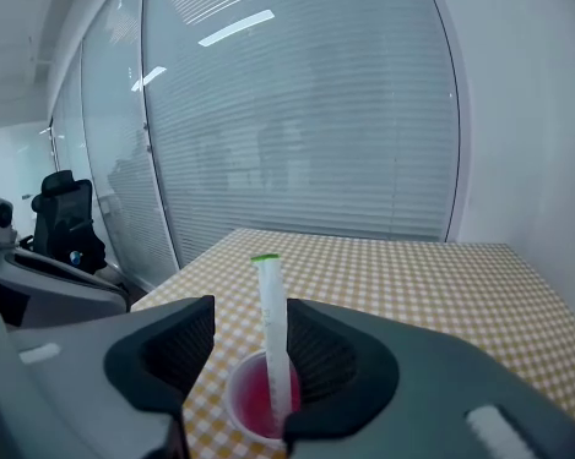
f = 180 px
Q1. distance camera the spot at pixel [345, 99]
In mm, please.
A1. I'd say 375 mm.

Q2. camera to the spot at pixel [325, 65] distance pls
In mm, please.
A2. It's about 349 mm away.

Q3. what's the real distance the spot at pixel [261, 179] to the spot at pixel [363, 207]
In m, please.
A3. 0.29 m or so.

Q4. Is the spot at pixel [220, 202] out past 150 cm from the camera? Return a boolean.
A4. false

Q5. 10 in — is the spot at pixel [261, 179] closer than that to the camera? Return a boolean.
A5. false

